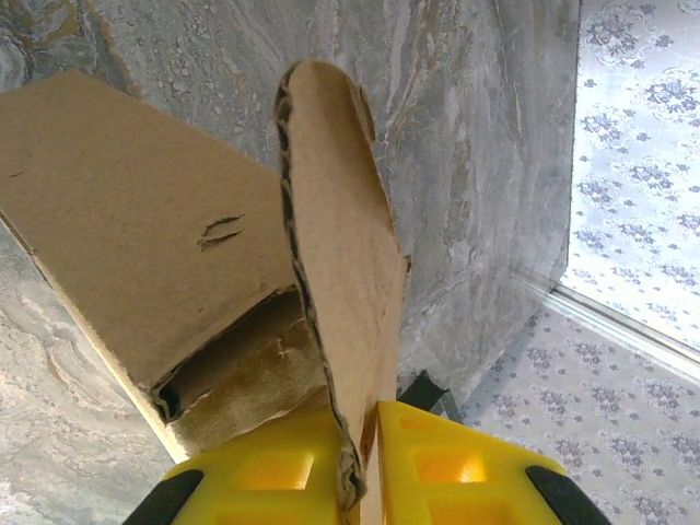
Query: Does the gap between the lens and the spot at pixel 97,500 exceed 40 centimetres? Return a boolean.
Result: false
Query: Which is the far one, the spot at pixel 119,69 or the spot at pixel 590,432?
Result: spot at pixel 590,432
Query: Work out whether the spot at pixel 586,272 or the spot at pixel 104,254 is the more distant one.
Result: spot at pixel 586,272
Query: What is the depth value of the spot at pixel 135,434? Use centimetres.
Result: 28.4
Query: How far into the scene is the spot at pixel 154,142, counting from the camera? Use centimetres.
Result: 12.8
